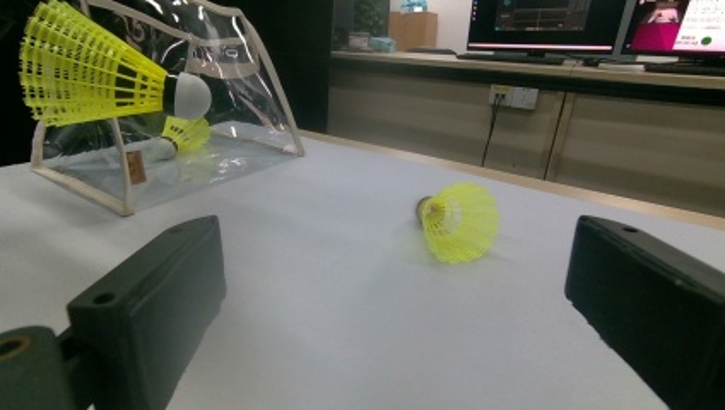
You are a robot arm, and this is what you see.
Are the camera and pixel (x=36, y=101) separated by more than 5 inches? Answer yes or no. Yes.
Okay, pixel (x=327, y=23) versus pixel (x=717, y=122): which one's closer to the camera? Pixel (x=717, y=122).
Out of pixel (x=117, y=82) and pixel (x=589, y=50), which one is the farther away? Pixel (x=589, y=50).
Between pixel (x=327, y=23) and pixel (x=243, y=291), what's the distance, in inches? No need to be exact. 45 inches.
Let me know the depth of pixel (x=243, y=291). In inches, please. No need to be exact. 10 inches.
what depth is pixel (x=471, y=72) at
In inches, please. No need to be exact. 47 inches.
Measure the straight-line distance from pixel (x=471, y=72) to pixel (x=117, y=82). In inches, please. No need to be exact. 46 inches.
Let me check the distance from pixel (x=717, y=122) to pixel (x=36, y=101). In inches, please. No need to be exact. 51 inches.
